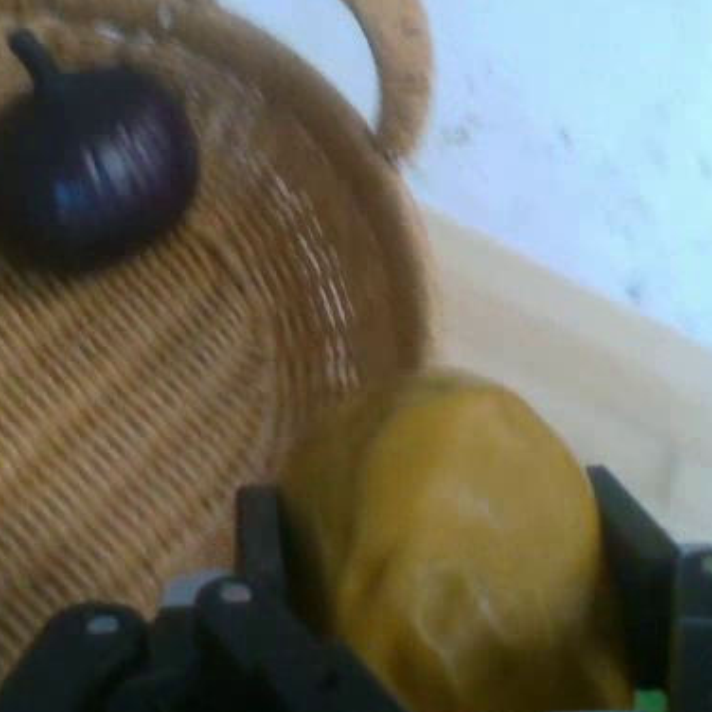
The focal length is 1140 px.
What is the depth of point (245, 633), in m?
0.124
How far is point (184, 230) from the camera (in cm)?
43.1
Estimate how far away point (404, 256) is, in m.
0.369
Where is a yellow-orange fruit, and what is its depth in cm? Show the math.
Pixel: (457, 546)
Edges: (319, 582), (599, 526)
Apparent size = √((599 − 319)² + (582 − 526)²) = 286 px
Physical size ≈ 4.1 cm
Depth = focal length × physical size / apparent size = 1140 × 4.1 / 286 = 16.3 cm
